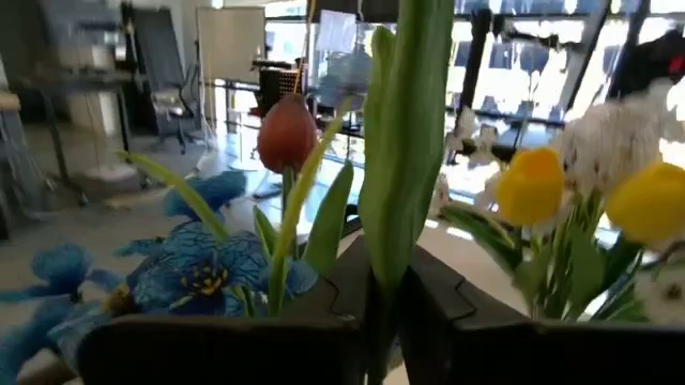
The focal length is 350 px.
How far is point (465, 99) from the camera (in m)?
1.15
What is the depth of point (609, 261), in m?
0.21
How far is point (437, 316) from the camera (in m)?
0.06
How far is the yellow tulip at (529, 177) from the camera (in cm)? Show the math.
True size ~ 4.0 cm
Opposite edges: (529, 151), (529, 225)
Size in pixels = 225 - 151 = 74 px
Depth = focal length * true size / size in pixels = 350 * 4.0 / 74 = 18.9 cm
